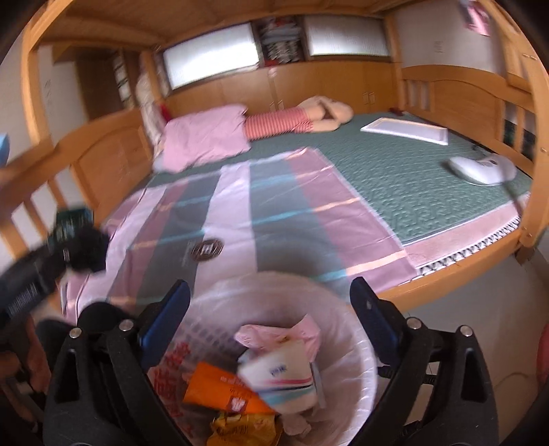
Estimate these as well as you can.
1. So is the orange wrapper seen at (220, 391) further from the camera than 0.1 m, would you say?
yes
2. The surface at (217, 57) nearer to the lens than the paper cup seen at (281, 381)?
no
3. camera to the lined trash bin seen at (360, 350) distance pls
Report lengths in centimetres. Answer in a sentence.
The estimated depth of the lined trash bin seen at (360, 350) from the camera is 16.2 cm.
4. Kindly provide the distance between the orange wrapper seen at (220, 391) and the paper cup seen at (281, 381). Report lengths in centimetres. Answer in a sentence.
The estimated distance from the paper cup seen at (281, 381) to the orange wrapper seen at (220, 391) is 8.1 cm.
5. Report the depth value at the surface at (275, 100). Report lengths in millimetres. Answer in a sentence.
The surface at (275, 100) sits 1386 mm from the camera.
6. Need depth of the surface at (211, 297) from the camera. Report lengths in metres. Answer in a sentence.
The surface at (211, 297) lies at roughly 0.285 m from the camera.
